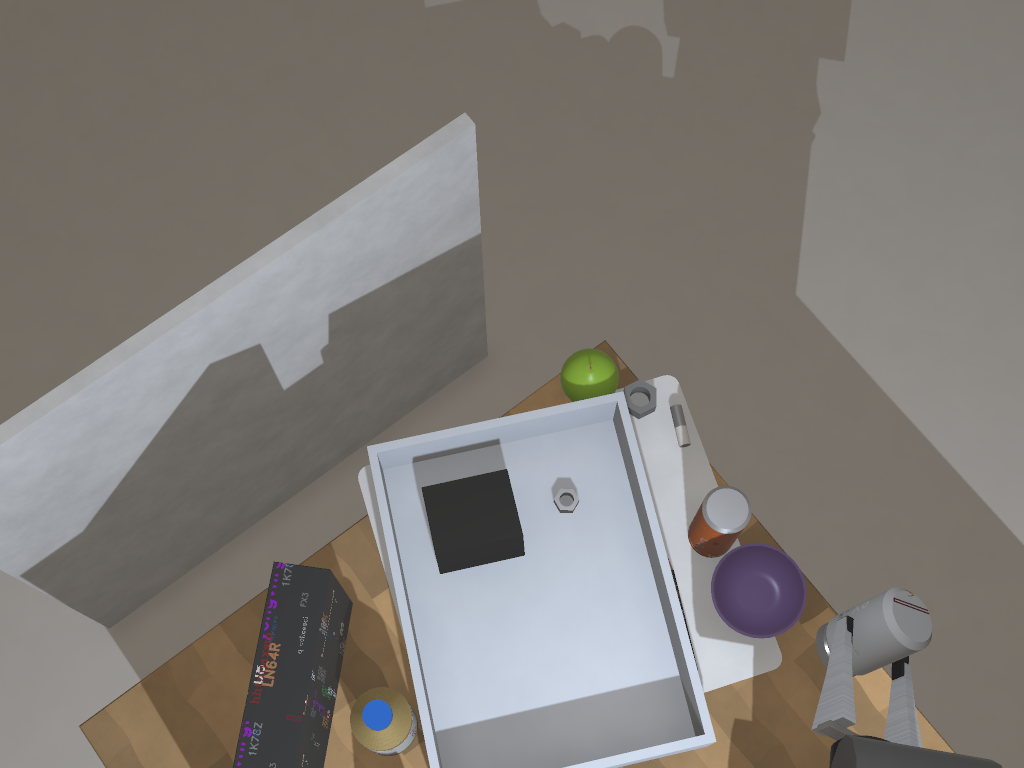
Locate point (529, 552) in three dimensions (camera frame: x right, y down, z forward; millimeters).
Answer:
(20, 195, 1556)

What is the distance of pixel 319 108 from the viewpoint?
250.1 cm

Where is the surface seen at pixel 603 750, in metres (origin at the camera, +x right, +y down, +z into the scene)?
(0.101, 0.405, 1.483)

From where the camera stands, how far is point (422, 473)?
1587 millimetres

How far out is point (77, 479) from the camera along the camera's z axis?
5.438 ft

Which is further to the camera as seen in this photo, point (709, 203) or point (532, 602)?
point (709, 203)

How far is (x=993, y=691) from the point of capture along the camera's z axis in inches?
84.70

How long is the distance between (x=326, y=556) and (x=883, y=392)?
1159mm

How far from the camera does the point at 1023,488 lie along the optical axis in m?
2.260

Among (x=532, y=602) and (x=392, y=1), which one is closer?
(x=532, y=602)

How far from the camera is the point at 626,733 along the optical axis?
58.62 inches

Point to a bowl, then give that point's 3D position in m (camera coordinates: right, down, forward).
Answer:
(758, 590), at (0.283, 0.237, 1.540)

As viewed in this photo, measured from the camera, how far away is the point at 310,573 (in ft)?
4.428

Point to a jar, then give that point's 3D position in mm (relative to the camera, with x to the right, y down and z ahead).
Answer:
[881, 630], at (340, 226, 1234)

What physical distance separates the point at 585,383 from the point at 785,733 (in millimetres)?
452

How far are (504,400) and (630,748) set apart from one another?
36.27 inches

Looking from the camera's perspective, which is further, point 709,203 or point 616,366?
point 709,203

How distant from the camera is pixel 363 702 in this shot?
1.398 meters

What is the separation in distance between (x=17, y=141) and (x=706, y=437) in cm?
137.0
